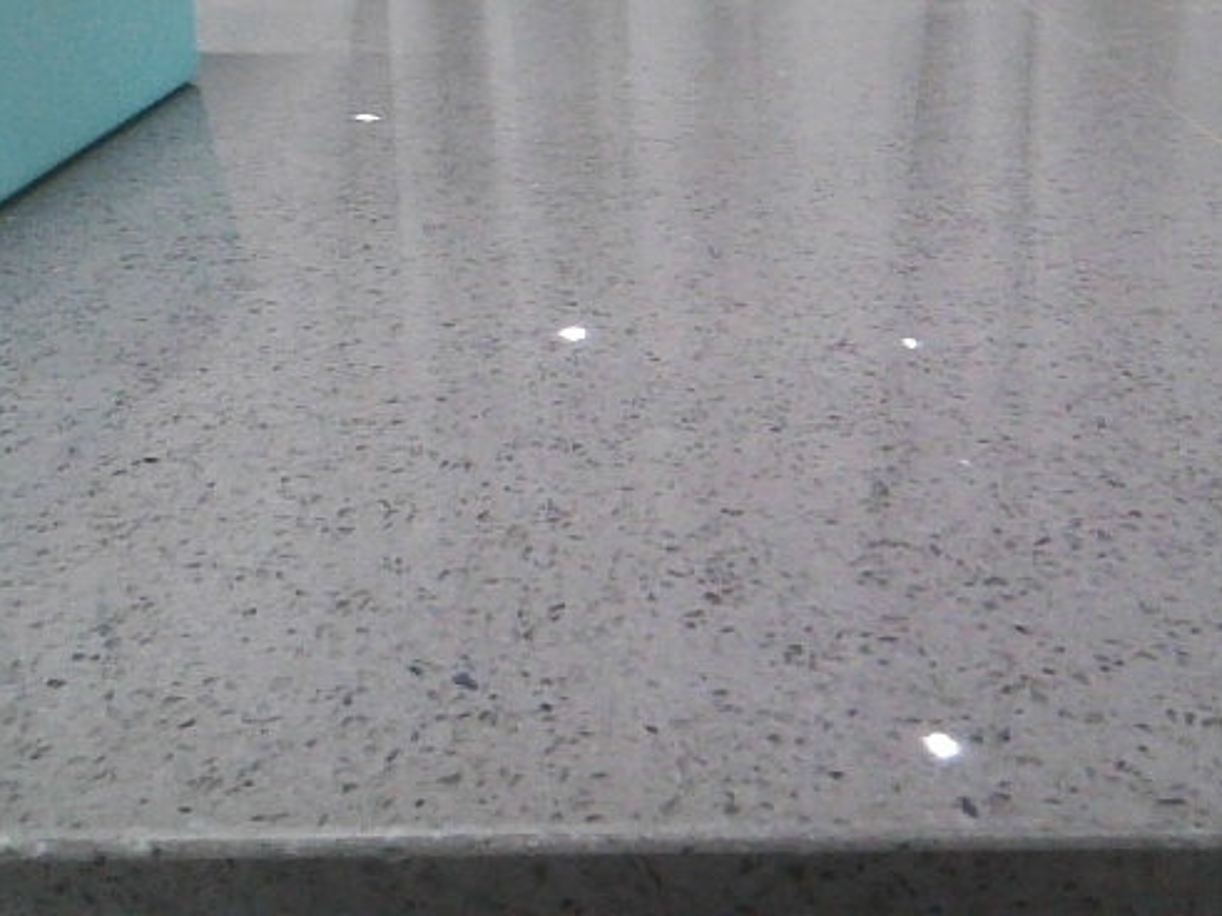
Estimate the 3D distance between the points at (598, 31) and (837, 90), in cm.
19.2
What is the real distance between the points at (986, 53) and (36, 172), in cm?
54.9
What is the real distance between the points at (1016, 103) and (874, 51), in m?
0.10
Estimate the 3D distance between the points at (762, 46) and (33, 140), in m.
0.51
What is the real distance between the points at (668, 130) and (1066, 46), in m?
0.25
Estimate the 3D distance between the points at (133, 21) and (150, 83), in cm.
2.6
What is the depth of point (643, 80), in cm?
77.2
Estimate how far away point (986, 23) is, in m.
0.75
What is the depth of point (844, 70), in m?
0.77
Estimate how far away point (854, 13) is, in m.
0.75
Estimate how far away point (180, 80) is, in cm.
53.1
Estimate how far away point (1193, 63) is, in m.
0.83
